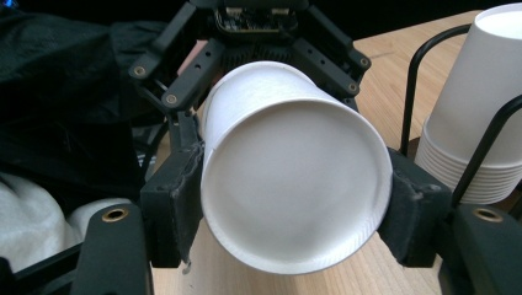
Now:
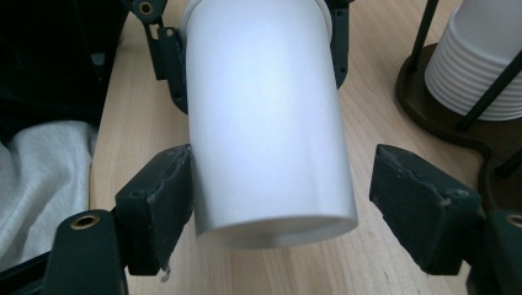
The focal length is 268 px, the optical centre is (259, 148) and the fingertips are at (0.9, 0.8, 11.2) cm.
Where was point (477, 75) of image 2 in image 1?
[450, 170]
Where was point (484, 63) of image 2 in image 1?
[453, 162]
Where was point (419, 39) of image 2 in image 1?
[404, 133]
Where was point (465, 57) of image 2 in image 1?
[439, 156]
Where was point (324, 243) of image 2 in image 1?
out of view
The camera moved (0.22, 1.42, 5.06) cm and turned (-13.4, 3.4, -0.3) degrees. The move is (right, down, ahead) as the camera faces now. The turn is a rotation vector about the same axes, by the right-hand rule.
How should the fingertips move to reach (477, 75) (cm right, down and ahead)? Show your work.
Match in image 1: (450, 170)
Lens distortion: small
Without the rotation = (450, 170) rotated by (13.4, -3.4, 0.3) degrees = (428, 108)
Parallax in x = 428 - 477 = -49 px
Pixels from centre = 428 - 259 = 169 px
Depth = (focal length · move right - pixels from centre · move ahead) / parallax = (268 · 0.22 - 169 · 5.06) / (-49) = (58.96 - 855.14) / (-49) = -796.18 / (-49) = 16.2 cm
Right of the camera = (x - centre x) · depth / focal length = (477 - 259) · 16.2 / 268 = 13.2 cm
Down from the camera = (y - centre y) · depth / focal length = (75 - 148) · 16.2 / 268 = -4.4 cm
From the fingertips = (right, down, depth) - fingertips = (13.2, -4.4, 16.2) - (0.9, 0.8, 11.2) = (12.3, -5.2, 5.0) cm
Is that point where the fingertips would close? no
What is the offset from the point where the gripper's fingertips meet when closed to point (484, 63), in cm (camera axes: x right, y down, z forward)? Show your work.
Match in image 1: (453, 162)
Lens distortion: small
Without the rotation = (453, 162) rotated by (13.4, -3.4, 0.3) degrees = (432, 100)
Parallax in x = 432 - 484 = -52 px
Pixels from centre = 432 - 259 = 173 px
Depth = (focal length · move right - pixels from centre · move ahead) / parallax = (268 · 0.22 - 173 · 5.06) / (-52) = (58.96 - 875.38) / (-52) = -816.42 / (-52) = 15.7 cm
Right of the camera = (x - centre x) · depth / focal length = (484 - 259) · 15.7 / 268 = 13.2 cm
Down from the camera = (y - centre y) · depth / focal length = (63 - 148) · 15.7 / 268 = -5.0 cm
From the fingertips = (right, down, depth) - fingertips = (13.2, -5.0, 15.7) - (0.9, 0.8, 11.2) = (12.3, -5.8, 4.5) cm
Is that point where the fingertips would close? no
